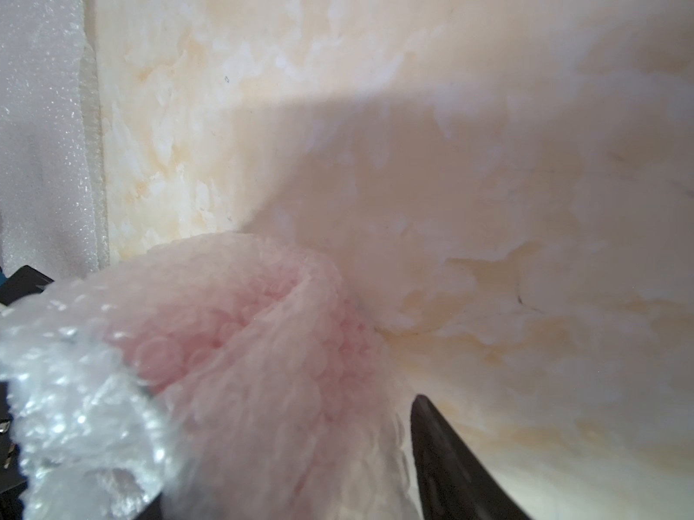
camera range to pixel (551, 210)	9.5 centimetres
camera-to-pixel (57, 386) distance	7.0 centimetres
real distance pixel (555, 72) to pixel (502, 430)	11.3 centimetres
